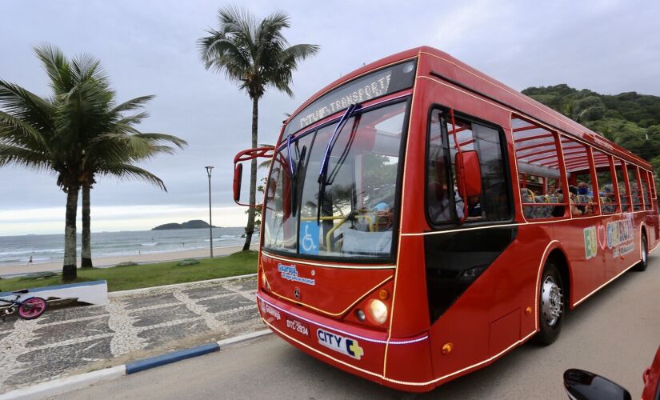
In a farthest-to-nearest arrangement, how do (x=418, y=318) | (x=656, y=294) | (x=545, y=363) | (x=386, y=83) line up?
(x=656, y=294) → (x=545, y=363) → (x=386, y=83) → (x=418, y=318)

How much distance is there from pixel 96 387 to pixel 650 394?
4.60 m

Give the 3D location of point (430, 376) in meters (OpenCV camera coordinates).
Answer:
(0.71, 1.25, 2.50)

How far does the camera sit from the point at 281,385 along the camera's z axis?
3480mm

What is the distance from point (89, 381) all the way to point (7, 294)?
4136 millimetres

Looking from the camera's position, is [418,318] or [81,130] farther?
[81,130]

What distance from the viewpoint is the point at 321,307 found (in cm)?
304

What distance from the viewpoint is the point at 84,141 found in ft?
31.9

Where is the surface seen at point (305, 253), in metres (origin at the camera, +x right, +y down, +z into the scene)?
(-0.23, 0.49, 3.26)

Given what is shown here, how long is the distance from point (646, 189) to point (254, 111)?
13901mm

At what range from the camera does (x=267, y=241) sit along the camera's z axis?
405 cm

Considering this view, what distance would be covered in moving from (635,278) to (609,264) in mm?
2828

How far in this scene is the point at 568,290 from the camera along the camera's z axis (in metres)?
4.48

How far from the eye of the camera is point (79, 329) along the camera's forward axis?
5.66 m

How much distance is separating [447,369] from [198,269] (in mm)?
10264

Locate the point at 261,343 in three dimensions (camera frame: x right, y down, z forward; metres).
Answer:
(-0.93, 1.95, 4.80)

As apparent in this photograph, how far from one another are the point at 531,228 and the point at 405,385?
7.27 feet

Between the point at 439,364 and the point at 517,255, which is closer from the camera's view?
the point at 439,364

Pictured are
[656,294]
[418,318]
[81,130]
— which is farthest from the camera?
[81,130]

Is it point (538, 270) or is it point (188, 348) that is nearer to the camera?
point (538, 270)

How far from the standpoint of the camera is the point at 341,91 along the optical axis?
3.44 meters

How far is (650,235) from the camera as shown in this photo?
8859 mm

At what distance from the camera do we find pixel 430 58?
293cm
